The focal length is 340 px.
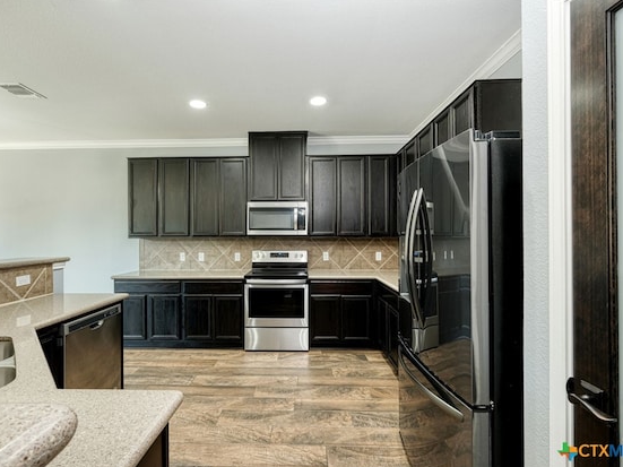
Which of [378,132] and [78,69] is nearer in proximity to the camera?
[78,69]

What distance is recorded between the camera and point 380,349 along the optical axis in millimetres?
3804

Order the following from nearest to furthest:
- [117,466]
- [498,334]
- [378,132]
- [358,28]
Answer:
[117,466] < [498,334] < [358,28] < [378,132]

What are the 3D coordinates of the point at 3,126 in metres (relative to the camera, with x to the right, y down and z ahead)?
(-3.60, -1.26, 3.75)

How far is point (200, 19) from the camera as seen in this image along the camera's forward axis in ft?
6.42

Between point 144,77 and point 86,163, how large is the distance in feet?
8.25

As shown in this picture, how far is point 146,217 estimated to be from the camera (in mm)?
4110

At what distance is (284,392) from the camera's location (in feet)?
9.20

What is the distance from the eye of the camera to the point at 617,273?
2.87 feet

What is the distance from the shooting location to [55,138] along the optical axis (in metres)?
4.27

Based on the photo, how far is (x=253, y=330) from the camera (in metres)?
3.81

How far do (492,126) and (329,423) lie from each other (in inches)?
87.5

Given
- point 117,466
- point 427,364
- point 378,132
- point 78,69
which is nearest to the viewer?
point 117,466

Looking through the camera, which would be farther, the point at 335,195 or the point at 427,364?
the point at 335,195

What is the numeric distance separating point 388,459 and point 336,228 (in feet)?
8.37

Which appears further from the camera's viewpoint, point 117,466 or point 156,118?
point 156,118

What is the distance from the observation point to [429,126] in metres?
2.93

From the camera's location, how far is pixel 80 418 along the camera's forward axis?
802 millimetres

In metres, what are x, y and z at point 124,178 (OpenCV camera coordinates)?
(-2.54, -0.75, 4.44)

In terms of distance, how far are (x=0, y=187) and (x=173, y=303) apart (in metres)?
3.12

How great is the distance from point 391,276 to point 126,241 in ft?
11.5

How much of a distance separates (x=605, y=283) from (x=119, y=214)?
4.90 metres

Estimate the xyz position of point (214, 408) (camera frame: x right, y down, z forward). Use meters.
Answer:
(-0.74, 1.33, 2.52)
